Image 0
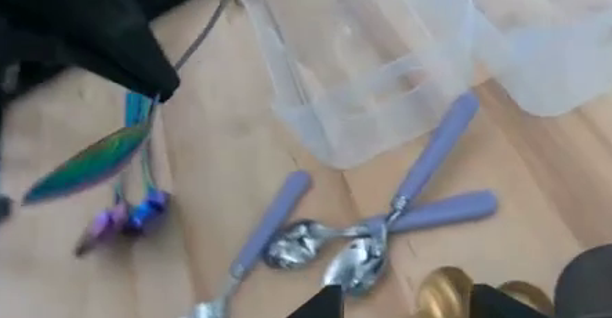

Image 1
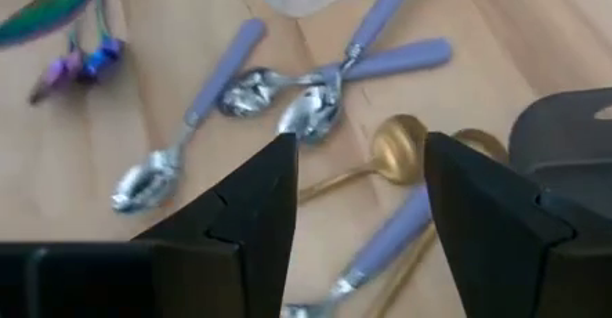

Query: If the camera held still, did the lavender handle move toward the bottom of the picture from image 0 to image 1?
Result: no
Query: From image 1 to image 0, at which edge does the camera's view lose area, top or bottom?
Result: bottom
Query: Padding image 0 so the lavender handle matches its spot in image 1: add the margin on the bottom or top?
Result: bottom
